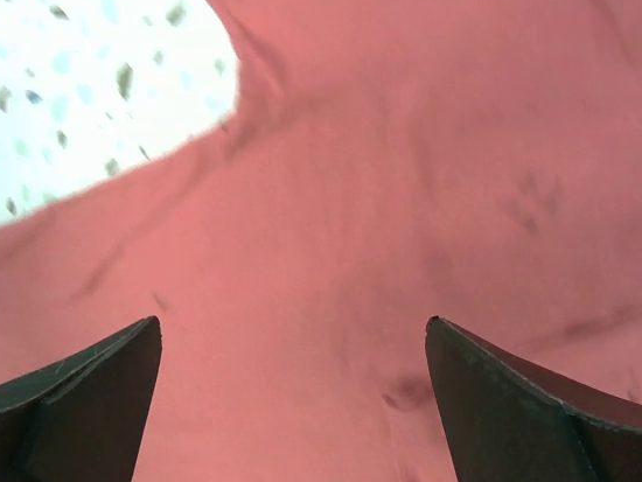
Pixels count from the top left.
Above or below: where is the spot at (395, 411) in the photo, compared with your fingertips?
below

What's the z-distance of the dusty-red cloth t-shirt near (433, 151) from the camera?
24.6cm

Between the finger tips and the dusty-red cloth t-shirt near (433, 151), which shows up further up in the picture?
the dusty-red cloth t-shirt near (433, 151)

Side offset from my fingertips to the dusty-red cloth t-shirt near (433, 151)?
right by 7.5cm

